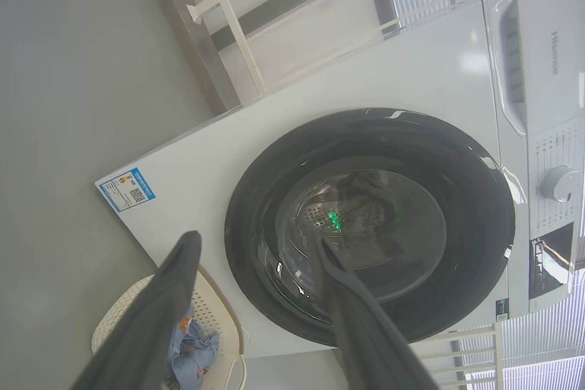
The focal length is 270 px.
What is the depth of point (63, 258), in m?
0.464
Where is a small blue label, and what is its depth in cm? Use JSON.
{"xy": [127, 191], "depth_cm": 53.7}
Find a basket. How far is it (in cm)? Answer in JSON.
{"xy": [214, 314], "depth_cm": 64.3}
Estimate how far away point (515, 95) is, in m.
0.364
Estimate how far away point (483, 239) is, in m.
0.420
